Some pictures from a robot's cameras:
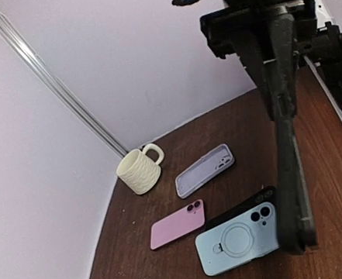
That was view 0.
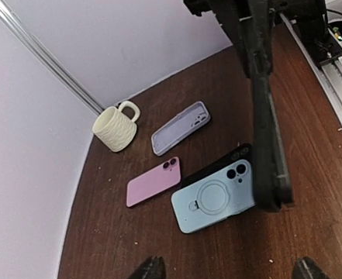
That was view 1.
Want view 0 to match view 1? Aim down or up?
down

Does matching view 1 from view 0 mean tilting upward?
no

